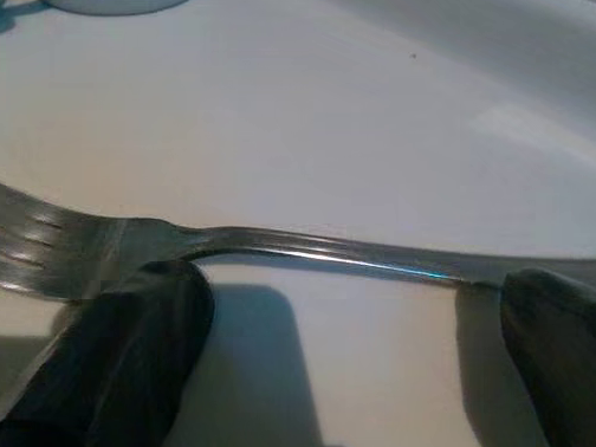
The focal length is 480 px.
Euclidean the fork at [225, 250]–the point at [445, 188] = 6.8 centimeters
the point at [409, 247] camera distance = 11.9 centimeters
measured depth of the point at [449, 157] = 15.0 centimeters
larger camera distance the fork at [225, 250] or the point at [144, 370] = The fork at [225, 250]
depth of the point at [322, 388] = 9.6 centimeters
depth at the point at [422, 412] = 9.3 centimeters
